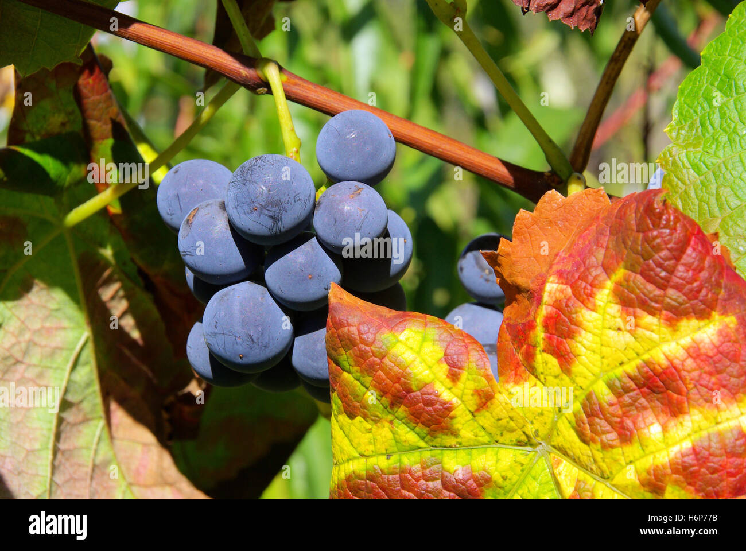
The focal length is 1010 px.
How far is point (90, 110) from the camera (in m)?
0.214
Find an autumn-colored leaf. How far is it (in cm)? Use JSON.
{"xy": [416, 409], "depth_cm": 16.8}
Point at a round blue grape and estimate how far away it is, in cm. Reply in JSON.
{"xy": [270, 199], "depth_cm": 17.1}
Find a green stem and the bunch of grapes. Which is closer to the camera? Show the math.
Green stem: at (156, 161), depth ≈ 20.2 cm
Bunch of grapes: at (285, 253), depth ≈ 17.9 cm
Comparison: 17.9 < 20.2
Closer to the camera: bunch of grapes
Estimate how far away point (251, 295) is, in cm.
18.0
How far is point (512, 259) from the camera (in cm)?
17.0
